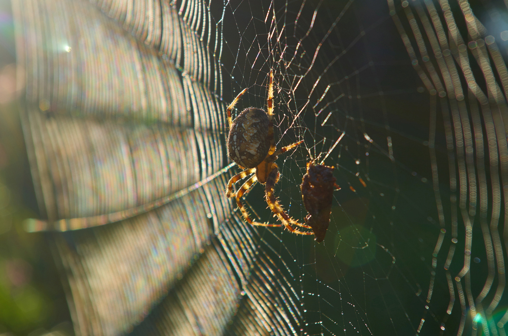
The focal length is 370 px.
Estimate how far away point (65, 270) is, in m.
0.044
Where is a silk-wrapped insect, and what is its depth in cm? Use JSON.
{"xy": [318, 197], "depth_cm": 5.5}
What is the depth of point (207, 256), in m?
0.099
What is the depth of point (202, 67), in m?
0.085
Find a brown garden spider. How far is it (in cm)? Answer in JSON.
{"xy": [256, 158], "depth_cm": 7.3}
